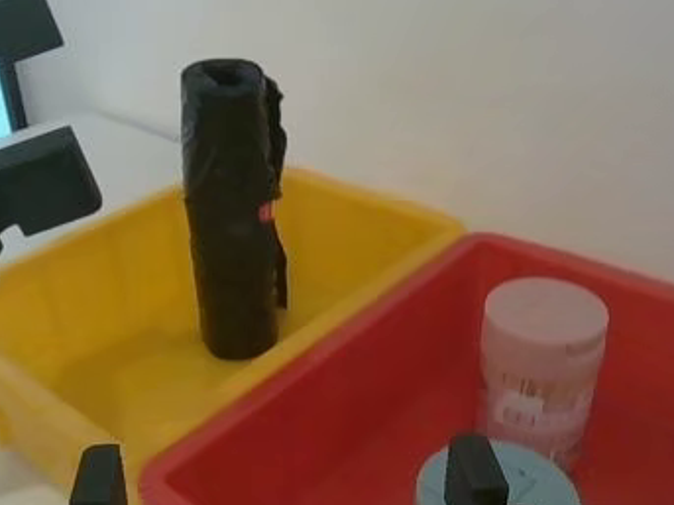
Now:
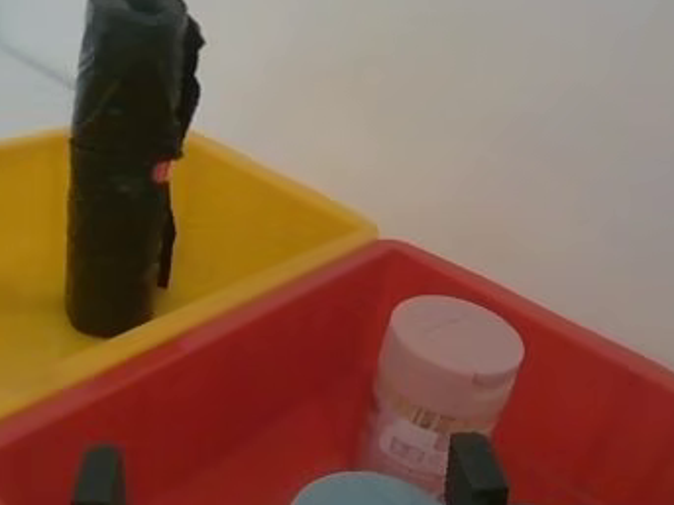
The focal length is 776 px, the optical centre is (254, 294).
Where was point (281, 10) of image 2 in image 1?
[345, 39]
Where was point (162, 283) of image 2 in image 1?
[281, 305]
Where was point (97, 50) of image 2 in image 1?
[196, 124]
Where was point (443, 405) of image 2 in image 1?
[543, 374]
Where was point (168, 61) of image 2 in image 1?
[255, 122]
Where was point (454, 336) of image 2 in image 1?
[543, 313]
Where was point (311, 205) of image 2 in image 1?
[401, 213]
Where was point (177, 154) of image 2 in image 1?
[277, 194]
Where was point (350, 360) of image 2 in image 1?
[460, 345]
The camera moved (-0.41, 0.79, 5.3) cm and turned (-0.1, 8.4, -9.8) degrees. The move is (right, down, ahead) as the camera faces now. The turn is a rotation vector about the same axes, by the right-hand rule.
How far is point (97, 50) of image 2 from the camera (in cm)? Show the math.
Same point in image 1: (196, 124)
Lens distortion: small
With the camera's turn undone = (196, 124) rotated by (0.1, -8.4, 9.8) degrees = (111, 102)
Parallax in y = 102 - 50 = 52 px
Pixels from centre = 102 - 294 = -192 px
Depth = (focal length × move down - pixels from centre × move ahead) / parallax = (776 × 0.79 - (-192) × 5.3) / 52 = (613.04 - (-1017.6)) / 52 = 1630.64 / 52 = 31.4 cm
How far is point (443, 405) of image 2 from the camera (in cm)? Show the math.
Same point in image 1: (543, 374)
Lens distortion: small
With the camera's turn undone = (543, 374) rotated by (0.1, -8.4, 9.8) degrees = (403, 406)
Parallax in x = 403 - 443 = -40 px
Pixels from centre = 403 - 254 = 149 px
Depth = (focal length × move right - pixels from centre × move ahead) / parallax = (776 × (-0.41) - 149 × 5.3) / (-40) = (-318.16 - 789.7) / (-40) = -1107.86 / (-40) = 27.7 cm
